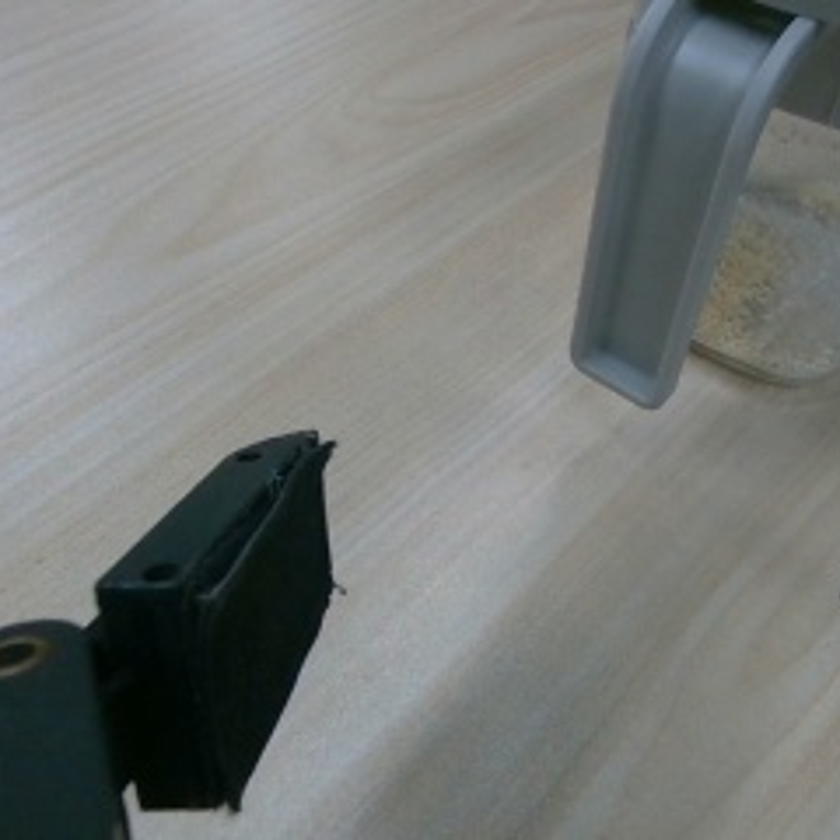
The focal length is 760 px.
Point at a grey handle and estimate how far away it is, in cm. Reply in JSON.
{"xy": [708, 61], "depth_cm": 10.8}
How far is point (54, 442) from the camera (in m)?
0.166
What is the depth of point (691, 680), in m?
0.143
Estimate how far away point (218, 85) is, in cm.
24.7
